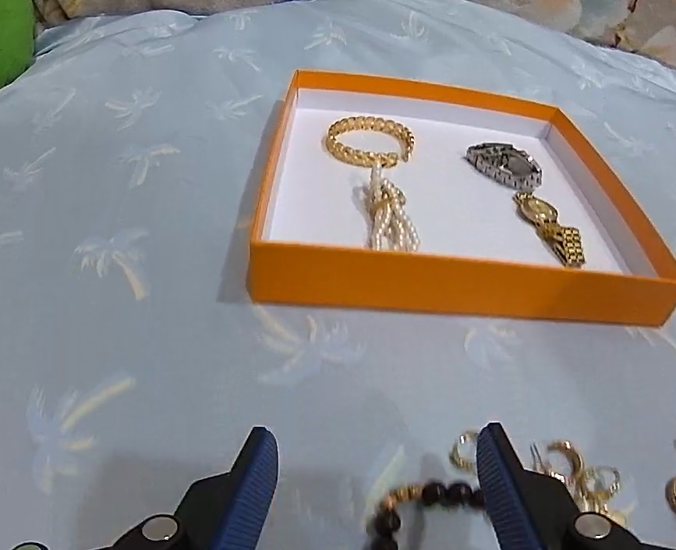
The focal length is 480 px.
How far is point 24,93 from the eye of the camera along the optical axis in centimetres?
34.5

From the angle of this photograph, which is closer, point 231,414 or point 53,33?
point 231,414

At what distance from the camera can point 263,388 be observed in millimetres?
166

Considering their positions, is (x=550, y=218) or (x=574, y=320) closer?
(x=574, y=320)

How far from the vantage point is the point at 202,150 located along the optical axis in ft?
0.94

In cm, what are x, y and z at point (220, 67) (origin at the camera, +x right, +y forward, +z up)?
(-10.0, 36.8, 17.4)

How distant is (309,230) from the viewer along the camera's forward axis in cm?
23.6

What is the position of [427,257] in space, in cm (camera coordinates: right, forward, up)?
(3.4, 17.9, 0.7)

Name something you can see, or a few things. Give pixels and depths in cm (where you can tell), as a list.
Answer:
- orange tray [453,290]: 19.0 cm
- gold watch [549,228]: 24.8 cm
- gold bracelet [371,139]
- pearl strand [394,221]
- light blue palm-print sheet [24,310]: 18.1 cm
- silver watch [502,163]: 29.9 cm

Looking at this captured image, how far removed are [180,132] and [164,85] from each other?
76mm

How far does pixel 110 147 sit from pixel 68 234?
0.306 ft

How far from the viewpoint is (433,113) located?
1.122 feet

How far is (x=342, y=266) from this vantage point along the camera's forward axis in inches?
7.19

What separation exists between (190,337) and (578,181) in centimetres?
27.2

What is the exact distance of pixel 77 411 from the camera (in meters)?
0.15

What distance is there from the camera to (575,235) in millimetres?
238

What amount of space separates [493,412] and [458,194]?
0.15 meters

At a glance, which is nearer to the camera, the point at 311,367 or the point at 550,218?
the point at 311,367
